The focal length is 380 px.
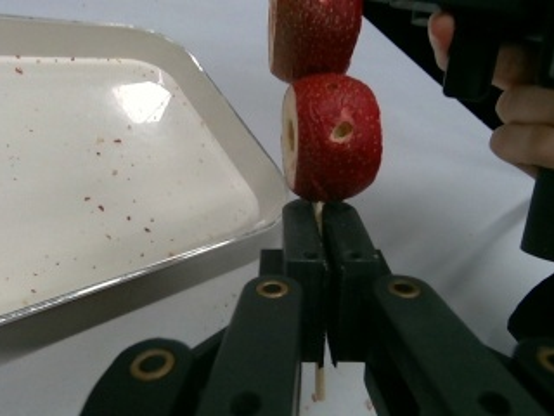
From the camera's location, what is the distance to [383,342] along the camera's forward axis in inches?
2.60

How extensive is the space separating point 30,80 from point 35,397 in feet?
0.474

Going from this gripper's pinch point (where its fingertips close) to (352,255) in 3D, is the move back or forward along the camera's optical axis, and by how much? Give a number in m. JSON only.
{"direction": "back", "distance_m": 0.035}

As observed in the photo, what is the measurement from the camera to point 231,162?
0.658 ft

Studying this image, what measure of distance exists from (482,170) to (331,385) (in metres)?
0.273

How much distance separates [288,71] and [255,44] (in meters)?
0.241

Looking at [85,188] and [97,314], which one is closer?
[97,314]

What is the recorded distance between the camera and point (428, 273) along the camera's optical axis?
216mm

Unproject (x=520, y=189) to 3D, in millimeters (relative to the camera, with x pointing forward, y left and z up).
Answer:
(348, -227, 17)

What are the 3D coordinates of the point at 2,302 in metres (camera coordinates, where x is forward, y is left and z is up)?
(0.116, 0.086, -0.030)

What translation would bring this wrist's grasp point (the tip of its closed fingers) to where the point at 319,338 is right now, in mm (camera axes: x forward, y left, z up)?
(-34, 1, -21)

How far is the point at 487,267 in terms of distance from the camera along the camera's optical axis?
0.243 m

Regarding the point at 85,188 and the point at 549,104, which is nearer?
the point at 549,104

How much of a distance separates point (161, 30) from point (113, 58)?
64mm

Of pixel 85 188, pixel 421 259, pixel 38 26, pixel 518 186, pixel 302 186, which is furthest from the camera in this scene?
pixel 518 186

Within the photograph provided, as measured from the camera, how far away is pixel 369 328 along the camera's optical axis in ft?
0.241

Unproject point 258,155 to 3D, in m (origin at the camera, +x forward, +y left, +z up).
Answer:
(0.192, 0.009, 0.027)

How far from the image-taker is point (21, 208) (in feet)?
0.449

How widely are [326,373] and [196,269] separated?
6.7cm

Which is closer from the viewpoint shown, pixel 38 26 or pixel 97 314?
pixel 97 314

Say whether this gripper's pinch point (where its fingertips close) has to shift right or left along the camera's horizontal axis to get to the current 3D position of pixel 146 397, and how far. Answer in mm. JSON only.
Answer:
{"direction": "left", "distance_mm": 28}

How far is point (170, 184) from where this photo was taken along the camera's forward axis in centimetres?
17.4

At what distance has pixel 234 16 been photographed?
12.97 inches

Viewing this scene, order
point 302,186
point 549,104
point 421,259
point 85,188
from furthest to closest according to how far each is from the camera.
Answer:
point 421,259
point 85,188
point 549,104
point 302,186

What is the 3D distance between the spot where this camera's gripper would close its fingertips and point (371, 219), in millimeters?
121

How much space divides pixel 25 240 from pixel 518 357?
0.478ft

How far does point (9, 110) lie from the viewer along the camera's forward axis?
16.2 cm
